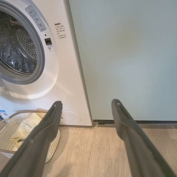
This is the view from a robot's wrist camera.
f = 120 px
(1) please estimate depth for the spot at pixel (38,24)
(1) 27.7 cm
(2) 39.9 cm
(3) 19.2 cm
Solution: (2) 39.9 cm
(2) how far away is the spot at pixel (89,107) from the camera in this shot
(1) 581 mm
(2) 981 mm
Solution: (1) 581 mm
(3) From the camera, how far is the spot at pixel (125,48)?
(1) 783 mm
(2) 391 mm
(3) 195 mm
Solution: (2) 391 mm
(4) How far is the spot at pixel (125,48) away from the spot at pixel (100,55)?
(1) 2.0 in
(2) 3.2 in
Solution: (2) 3.2 in
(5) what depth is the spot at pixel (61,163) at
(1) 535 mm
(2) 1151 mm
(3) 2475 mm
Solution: (1) 535 mm
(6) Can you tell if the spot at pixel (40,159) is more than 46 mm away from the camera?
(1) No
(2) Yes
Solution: (2) Yes
